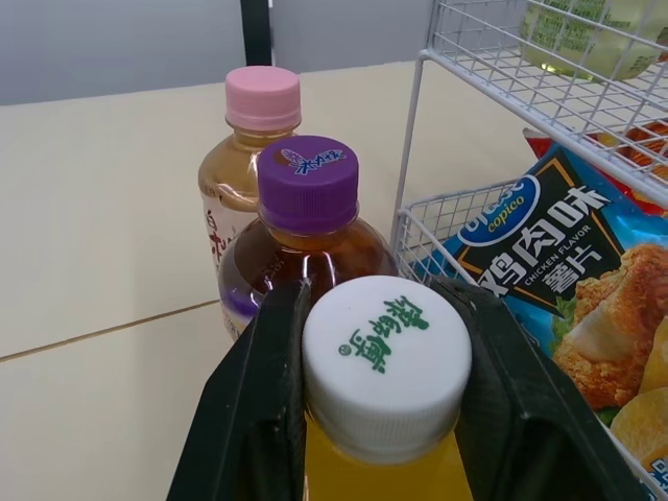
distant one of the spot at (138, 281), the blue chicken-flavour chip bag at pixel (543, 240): spot at (138, 281)
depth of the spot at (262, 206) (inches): 4.5
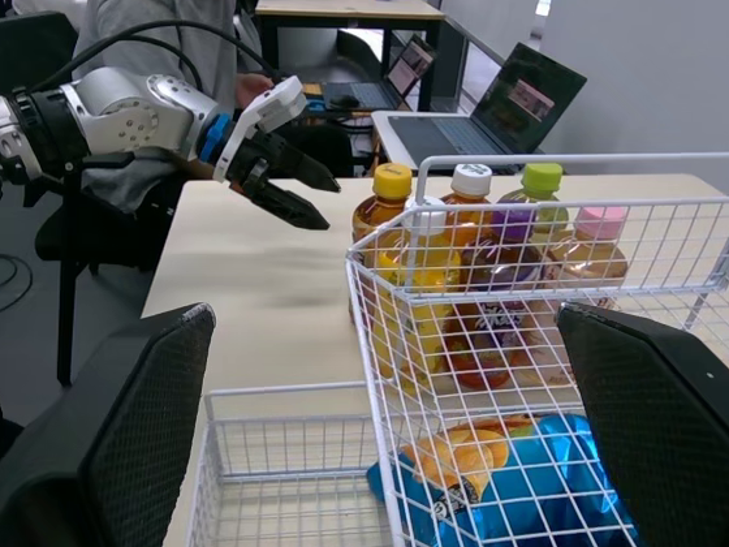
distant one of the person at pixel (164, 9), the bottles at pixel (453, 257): person
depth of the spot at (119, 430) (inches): 2.4
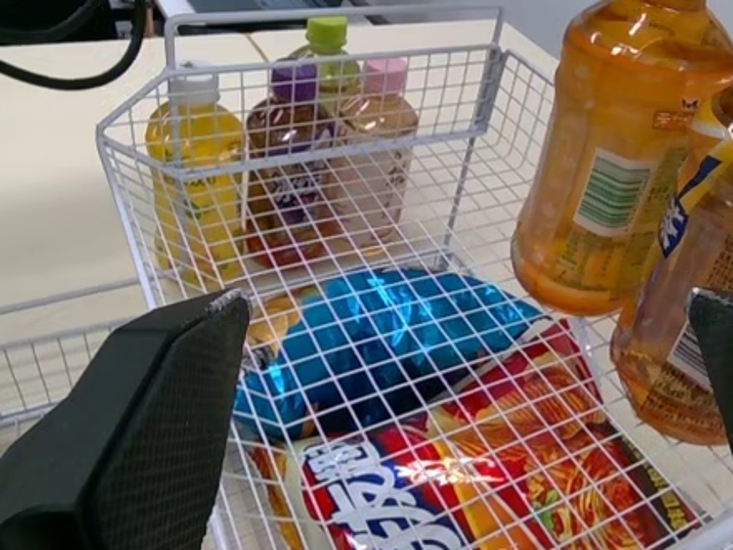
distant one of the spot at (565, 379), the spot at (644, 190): spot at (565, 379)
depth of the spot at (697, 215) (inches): 8.2
